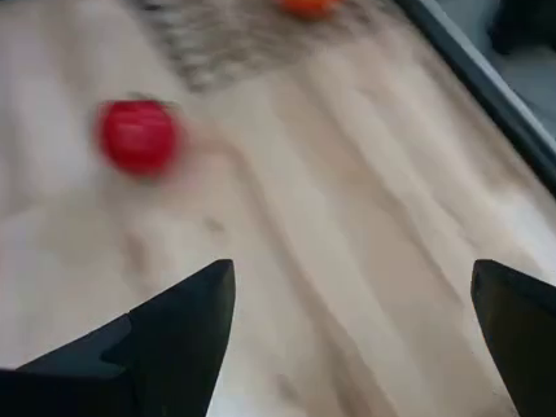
How much higher or lower than the tool line is the orange fruit at (314, 1), as seen by the wrist camera?
[1] 4.1 inches down [2] 4.1 inches up
2
distance from camera to the orange fruit at (314, 1)?
[1] 25.2 inches [2] 16.7 inches [3] 7.4 inches [4] 11.1 inches
2
Tell me the sideways offset of the orange fruit at (314, 1) relative to the end effector.
[1] 0.9 inches to the right [2] 0.9 inches to the left
2
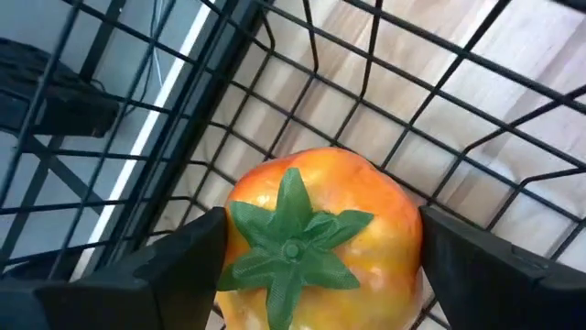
How much higher or lower than the tool line is the orange-red tomato at (346, 184), as seen by the wrist camera? Report lengths in inches.
0.7 inches up
distance from camera to the green calyx at (294, 234)?
[1] 9.4 inches [2] 3.5 inches [3] 5.8 inches [4] 2.2 inches
2
Tell me the sideways offset of the green calyx at (294, 234) relative to the end effector. Report lengths in inches.
0.4 inches to the left
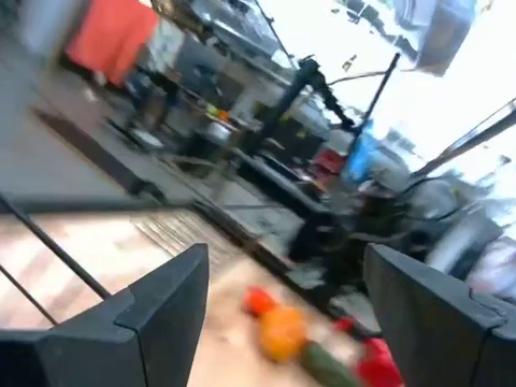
How much higher or lower than the tool line is the orange-yellow tomato-like fruit at (283, 321), as seen by the wrist camera?
[1] 10.7 inches up [2] 10.7 inches down
2
distance from camera to the orange-yellow tomato-like fruit at (283, 321)?
[1] 37.8 inches [2] 19.0 inches
2
